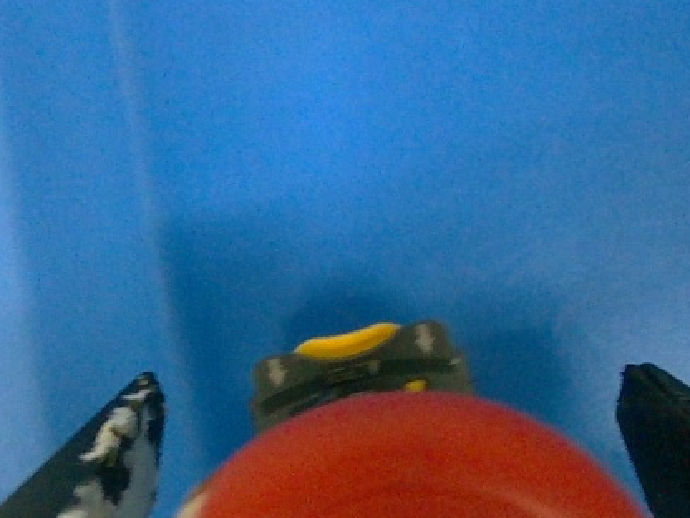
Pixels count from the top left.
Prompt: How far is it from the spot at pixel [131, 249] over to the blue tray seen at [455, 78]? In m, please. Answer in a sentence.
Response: Going straight from the spot at pixel [131, 249] to the blue tray seen at [455, 78] covers 0.062 metres.

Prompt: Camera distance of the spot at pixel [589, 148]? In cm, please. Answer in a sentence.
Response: The camera is separated from the spot at pixel [589, 148] by 11.5 centimetres.

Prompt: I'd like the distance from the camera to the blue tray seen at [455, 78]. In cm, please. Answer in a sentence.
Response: The z-distance from the camera to the blue tray seen at [455, 78] is 11.6 centimetres.

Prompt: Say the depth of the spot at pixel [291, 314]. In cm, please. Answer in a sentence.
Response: In this image, the depth of the spot at pixel [291, 314] is roughly 11.4 centimetres.

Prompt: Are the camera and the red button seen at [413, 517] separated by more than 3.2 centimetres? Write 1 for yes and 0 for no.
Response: 1

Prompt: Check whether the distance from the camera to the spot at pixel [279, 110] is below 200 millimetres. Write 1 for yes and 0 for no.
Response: 1

